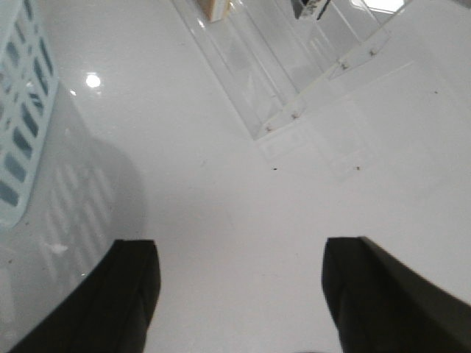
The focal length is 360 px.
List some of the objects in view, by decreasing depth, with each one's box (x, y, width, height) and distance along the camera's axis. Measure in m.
- clear acrylic organizer: [173, 0, 216, 139], 0.403 m
- clear acrylic organizer: [0, 0, 58, 230], 0.264 m
- black plastic object: [322, 238, 149, 115], 0.085 m
- black plastic object: [10, 240, 150, 113], 0.081 m

